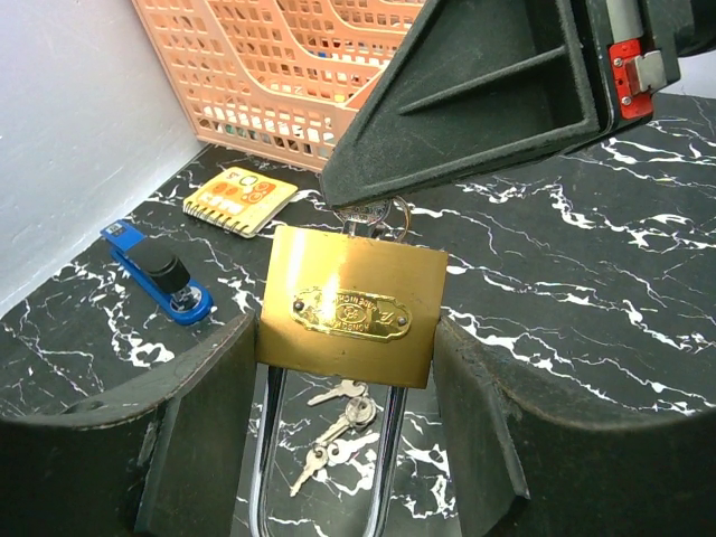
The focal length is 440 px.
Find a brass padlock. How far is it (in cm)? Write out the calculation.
Pixel: (351, 312)
Endpoints: (264, 293), (436, 321)
Apparent span = √((436 - 264)² + (321 - 293)²) = 174 px
Physical span ≈ 5.5 cm
Distance = focal length × physical span / apparent span = 440 × 5.5 / 174 = 13.9 cm
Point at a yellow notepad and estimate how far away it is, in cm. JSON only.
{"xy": [239, 200], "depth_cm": 46.5}
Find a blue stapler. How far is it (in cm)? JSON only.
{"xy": [152, 265], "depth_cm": 35.0}
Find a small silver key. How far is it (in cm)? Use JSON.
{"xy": [317, 458], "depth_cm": 28.8}
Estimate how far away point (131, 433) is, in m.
0.065
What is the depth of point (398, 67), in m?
0.133
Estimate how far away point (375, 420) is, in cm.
30.0
